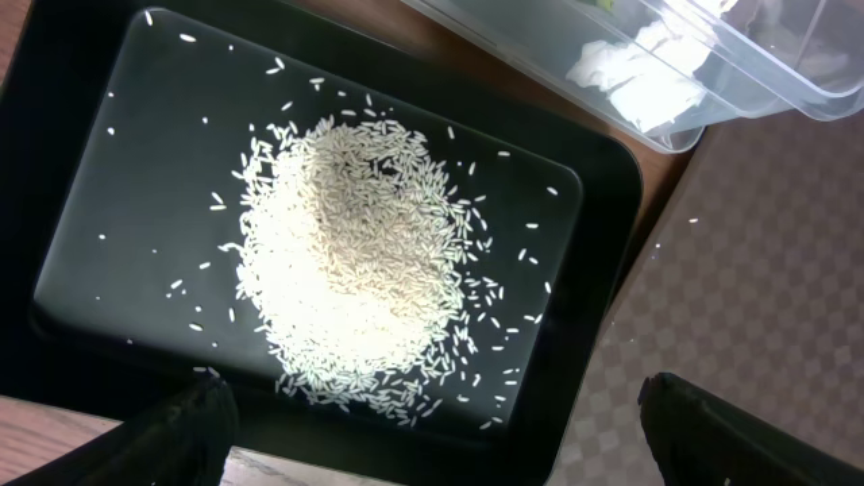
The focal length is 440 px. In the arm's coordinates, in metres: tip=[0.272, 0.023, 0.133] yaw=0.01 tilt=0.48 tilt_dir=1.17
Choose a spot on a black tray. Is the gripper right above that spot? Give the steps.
Black tray: at (105, 382)
Spot straight below the gripper: (380, 302)
Error right in the image ≈ -0.126 m
Error up in the image ≈ -0.034 m
Image right, in the arm's axes = (cos(yaw), sin(yaw)) = (cos(0.01), sin(0.01)) = (1.000, 0.010)
Image up, in the arm's axes = (-sin(yaw), cos(yaw)) = (-0.010, 1.000)
Move = error right × image right + error up × image up = -0.126 × (1.000, 0.010) + (-0.034) × (-0.010, 1.000) = (-0.126, -0.035) m
Goal = tip + move = (0.272, 0.023) + (-0.126, -0.035) = (0.146, -0.012) m
Distance to move = √((-0.126)² + (-0.035)²) = 0.131 m
Lined up (within 0.02 m)? 0.131 ≥ 0.02, so no
